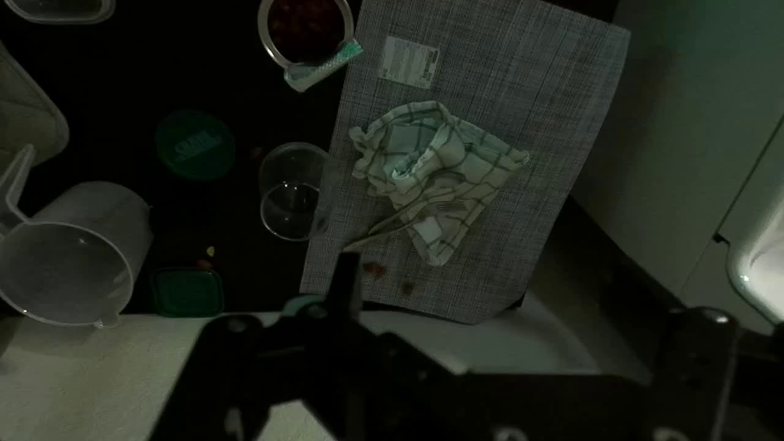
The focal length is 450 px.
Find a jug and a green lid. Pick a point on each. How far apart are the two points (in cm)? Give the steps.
Jug: at (75, 248), depth ~ 52.0 cm
Green lid: at (194, 139), depth ~ 51.0 cm
Difference in the image plane ~ 18.9 cm
Depth difference = 52.0 - 51.0 = 1.0 cm
Straight-line distance = sqrt(difference in the image plane**2 + depth difference**2) = sqrt(18.9**2 + 1.0**2) = 18.9 cm
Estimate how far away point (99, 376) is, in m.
0.55
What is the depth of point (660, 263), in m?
0.59
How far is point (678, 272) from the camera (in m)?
0.56
